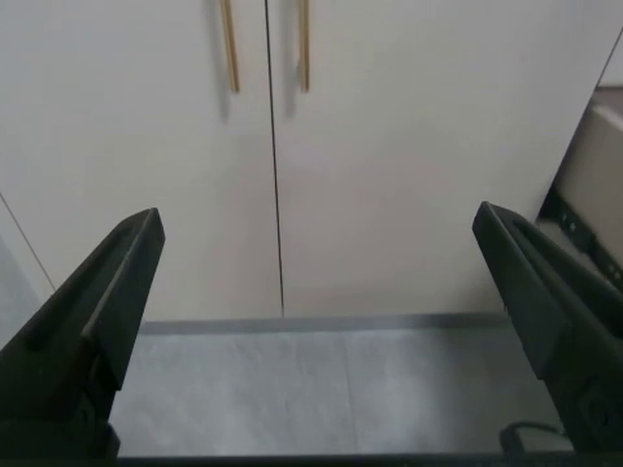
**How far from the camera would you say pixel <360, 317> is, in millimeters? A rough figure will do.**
930mm

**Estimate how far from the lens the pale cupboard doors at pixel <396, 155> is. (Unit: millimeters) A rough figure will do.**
606mm

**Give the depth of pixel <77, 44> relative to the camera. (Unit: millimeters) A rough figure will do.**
469mm

